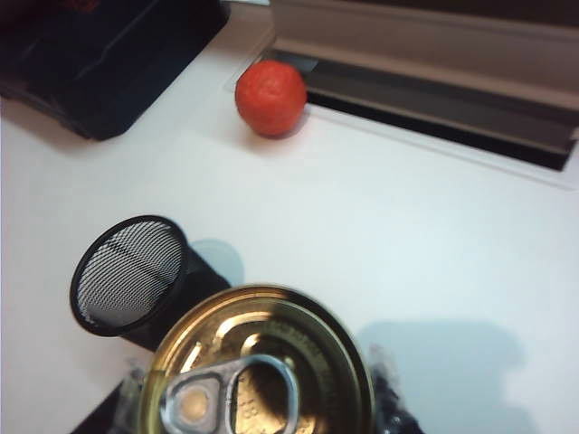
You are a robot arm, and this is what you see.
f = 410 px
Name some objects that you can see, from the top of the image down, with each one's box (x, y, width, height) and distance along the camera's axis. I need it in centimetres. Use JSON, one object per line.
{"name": "black plastic case", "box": [0, 0, 227, 140], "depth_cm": 47.6}
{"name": "red ball", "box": [235, 61, 72, 75], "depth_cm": 40.2}
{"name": "black mesh pen holder", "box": [70, 215, 160, 136], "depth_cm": 34.3}

